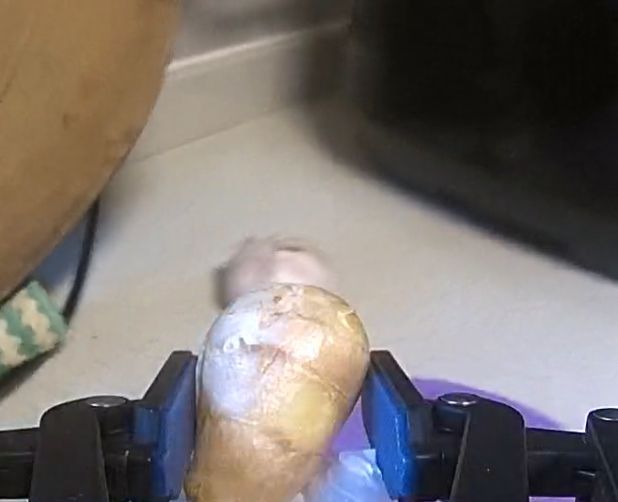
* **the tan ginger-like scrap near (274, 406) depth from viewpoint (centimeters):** 12.4
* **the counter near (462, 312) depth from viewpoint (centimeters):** 35.2
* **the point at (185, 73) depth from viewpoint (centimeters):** 47.2
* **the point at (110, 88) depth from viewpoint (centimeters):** 27.5
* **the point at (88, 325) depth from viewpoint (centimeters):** 31.9
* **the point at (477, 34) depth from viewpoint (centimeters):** 36.0
